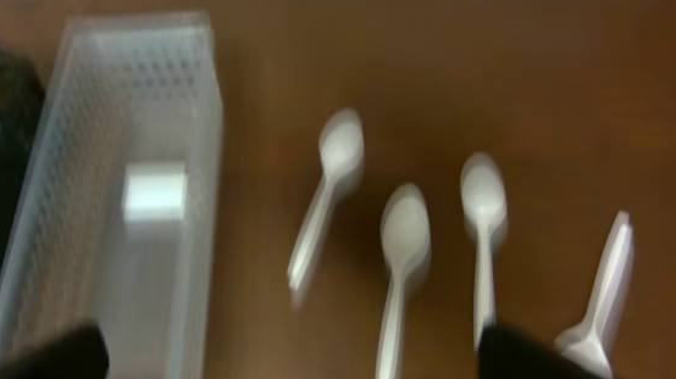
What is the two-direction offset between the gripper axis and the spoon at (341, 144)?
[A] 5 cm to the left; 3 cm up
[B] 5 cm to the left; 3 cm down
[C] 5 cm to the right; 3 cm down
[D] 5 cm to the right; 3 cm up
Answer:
C
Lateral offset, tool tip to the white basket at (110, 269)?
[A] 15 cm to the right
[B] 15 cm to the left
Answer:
B
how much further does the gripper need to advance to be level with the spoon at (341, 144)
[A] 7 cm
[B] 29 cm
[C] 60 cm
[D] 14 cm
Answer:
B
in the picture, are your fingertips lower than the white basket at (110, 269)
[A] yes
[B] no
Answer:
A
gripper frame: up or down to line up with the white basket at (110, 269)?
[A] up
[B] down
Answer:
B
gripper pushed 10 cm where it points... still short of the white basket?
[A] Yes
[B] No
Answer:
A
